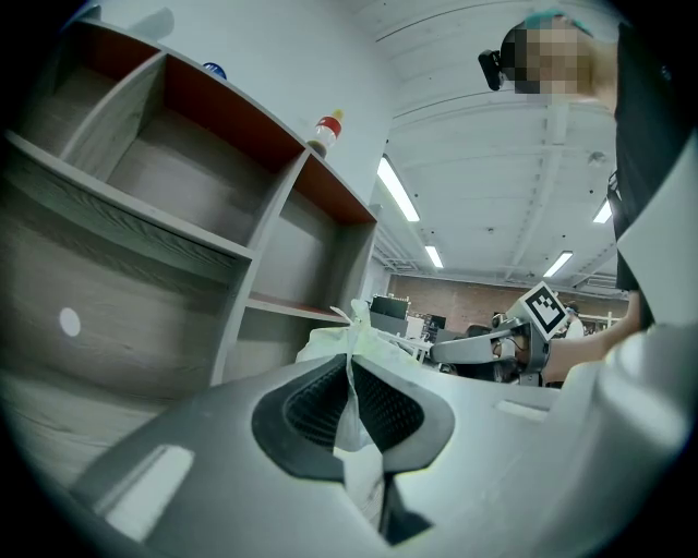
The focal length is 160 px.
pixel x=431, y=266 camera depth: 4.61m
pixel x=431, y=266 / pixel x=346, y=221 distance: 4.81m
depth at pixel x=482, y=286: 3.98m
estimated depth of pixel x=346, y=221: 0.48m
